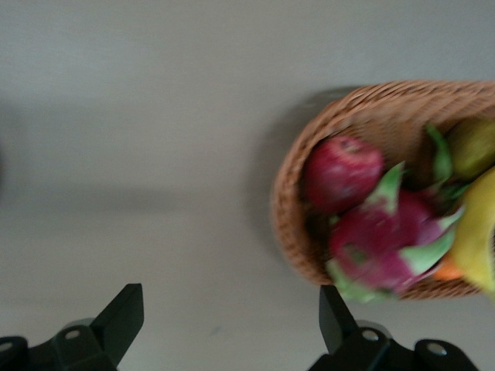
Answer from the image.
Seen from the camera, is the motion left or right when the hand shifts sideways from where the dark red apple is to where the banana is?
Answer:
right
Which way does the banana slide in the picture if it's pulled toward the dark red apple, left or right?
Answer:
left
